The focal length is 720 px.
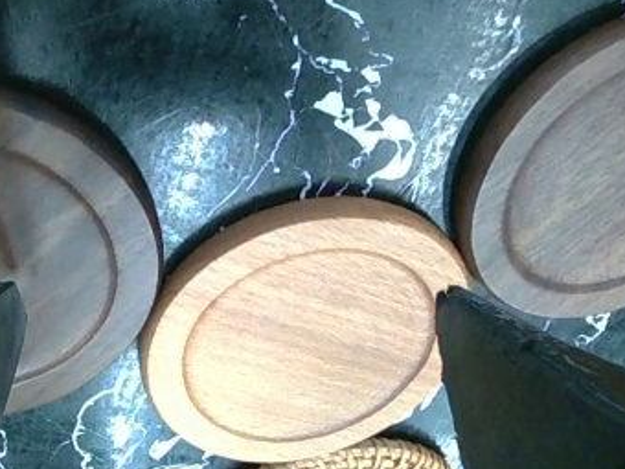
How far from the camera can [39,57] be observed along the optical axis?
0.133 metres

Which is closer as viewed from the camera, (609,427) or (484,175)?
(609,427)

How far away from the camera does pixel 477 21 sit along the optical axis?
6.17 inches

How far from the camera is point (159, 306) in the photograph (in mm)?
171

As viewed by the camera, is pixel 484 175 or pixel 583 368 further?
pixel 484 175

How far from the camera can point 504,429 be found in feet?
0.373

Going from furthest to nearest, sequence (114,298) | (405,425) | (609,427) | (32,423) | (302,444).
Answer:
1. (405,425)
2. (302,444)
3. (32,423)
4. (114,298)
5. (609,427)

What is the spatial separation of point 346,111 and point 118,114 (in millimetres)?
50

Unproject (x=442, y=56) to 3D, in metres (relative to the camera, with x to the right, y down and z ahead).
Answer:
(0.028, -0.039, 0.159)

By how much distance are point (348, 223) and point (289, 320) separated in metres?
0.032

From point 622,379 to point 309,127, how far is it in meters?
0.086

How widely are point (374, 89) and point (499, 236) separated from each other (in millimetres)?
54

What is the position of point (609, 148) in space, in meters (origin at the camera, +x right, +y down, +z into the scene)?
(0.072, -0.021, 0.182)

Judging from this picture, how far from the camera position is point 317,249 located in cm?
17.2

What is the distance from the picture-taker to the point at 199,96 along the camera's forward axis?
14.8 cm

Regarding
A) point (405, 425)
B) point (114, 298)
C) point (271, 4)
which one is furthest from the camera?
point (405, 425)

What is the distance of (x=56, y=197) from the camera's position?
0.145 meters

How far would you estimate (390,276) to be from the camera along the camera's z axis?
0.609 ft

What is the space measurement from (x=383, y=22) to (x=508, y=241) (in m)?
0.069

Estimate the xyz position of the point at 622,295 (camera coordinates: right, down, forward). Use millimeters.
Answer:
(87, 17, 214)

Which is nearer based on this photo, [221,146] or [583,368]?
[583,368]

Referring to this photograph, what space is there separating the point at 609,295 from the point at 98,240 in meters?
0.144

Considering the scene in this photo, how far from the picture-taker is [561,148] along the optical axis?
0.177 meters
